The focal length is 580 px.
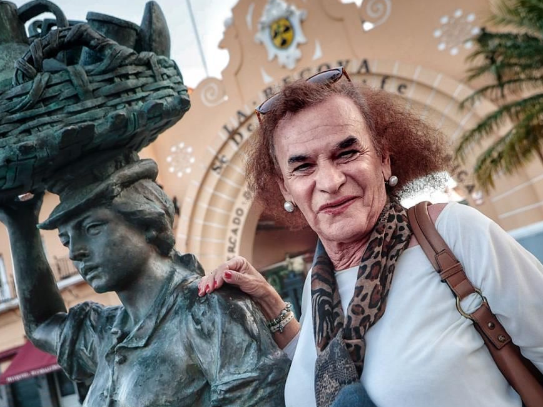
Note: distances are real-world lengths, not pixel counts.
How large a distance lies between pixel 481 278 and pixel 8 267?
2348 centimetres

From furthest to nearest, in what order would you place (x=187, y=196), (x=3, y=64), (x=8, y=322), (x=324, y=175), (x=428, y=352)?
1. (x=8, y=322)
2. (x=187, y=196)
3. (x=3, y=64)
4. (x=324, y=175)
5. (x=428, y=352)

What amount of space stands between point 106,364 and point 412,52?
1370 cm

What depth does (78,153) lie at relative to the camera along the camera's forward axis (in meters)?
1.60

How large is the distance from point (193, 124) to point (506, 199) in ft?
28.0

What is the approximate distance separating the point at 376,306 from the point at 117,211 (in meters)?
0.83

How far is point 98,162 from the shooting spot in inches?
68.4

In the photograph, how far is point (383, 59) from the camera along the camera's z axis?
14329 millimetres

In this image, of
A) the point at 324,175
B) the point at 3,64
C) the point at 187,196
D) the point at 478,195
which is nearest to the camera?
the point at 324,175

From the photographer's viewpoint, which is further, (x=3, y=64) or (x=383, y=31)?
(x=383, y=31)

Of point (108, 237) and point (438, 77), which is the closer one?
point (108, 237)

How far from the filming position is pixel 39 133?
4.94ft

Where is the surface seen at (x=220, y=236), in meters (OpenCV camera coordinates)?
(-1.40, 0.92, 16.02)

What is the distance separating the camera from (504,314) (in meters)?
1.22

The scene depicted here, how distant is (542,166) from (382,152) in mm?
12854

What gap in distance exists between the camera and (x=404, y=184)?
169cm

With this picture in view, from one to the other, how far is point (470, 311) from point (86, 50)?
1.23 meters

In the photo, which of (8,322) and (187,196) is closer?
(187,196)

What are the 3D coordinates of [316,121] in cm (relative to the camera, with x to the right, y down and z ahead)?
(12, -21, 151)

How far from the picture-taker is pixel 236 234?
52.0ft

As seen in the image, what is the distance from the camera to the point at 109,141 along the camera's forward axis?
5.35 ft

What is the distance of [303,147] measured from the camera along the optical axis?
151cm

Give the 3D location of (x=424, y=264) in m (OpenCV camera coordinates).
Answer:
(0.36, 0.14, 1.34)
